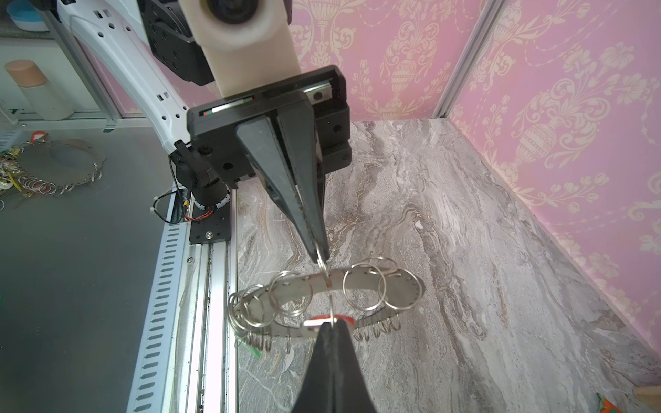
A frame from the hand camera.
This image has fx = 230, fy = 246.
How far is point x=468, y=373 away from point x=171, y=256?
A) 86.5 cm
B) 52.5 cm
B) 52.5 cm
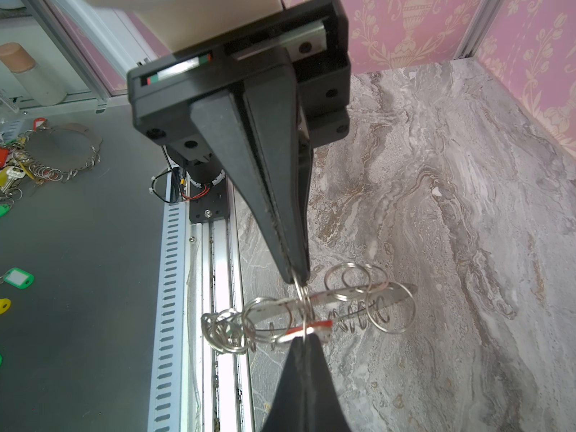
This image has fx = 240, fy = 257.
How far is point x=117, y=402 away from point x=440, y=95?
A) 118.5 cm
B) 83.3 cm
B) 83.3 cm
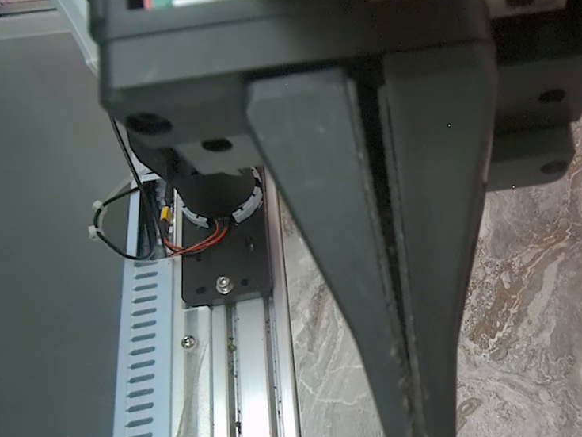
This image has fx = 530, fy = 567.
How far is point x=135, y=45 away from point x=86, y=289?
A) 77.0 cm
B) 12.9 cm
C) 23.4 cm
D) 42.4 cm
D) 42.4 cm
